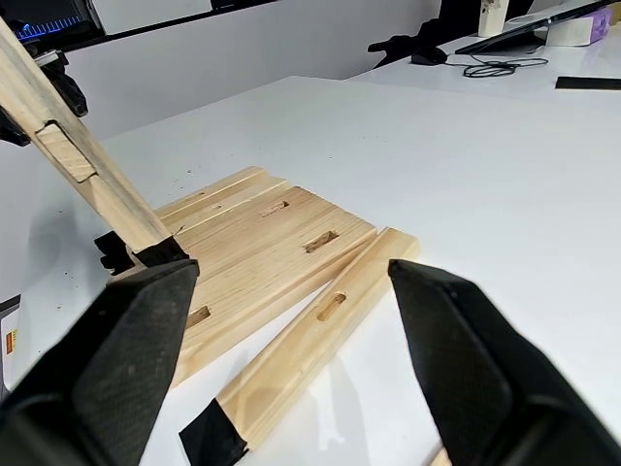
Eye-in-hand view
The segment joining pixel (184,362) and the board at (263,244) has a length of 124 mm.
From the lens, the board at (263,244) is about 289 mm away.
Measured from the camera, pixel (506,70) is 633 mm away.
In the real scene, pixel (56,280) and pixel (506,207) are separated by 500 mm, point to point.
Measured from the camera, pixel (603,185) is 294 mm away.
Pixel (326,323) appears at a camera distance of 207 mm.
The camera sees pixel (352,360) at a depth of 206 mm.
